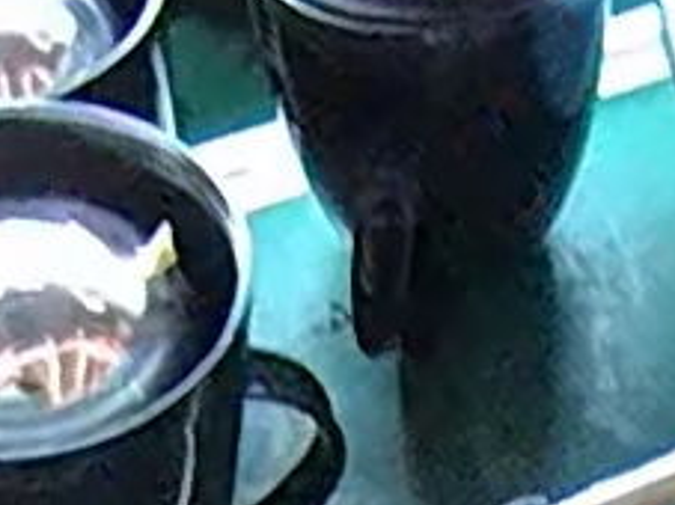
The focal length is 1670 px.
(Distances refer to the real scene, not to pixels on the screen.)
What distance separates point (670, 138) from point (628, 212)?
0.039 m

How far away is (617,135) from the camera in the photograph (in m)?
0.721

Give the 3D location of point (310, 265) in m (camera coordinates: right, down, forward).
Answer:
(-0.011, 0.006, 0.715)

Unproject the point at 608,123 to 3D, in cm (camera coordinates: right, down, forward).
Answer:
(11.9, -5.7, 72.5)

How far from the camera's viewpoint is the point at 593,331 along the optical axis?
673 mm

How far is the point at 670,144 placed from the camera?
2.327 feet

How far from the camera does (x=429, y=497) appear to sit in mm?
649

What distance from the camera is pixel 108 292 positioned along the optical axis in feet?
1.668

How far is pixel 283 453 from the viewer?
636 mm

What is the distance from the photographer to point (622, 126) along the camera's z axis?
0.722m

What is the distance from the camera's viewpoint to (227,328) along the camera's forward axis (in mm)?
462

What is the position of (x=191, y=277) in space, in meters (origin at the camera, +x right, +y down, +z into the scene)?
(-0.042, 0.007, 0.491)

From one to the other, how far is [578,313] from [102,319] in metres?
0.238

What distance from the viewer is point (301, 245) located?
72.2cm

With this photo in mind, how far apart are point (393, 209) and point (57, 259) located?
5.37 inches
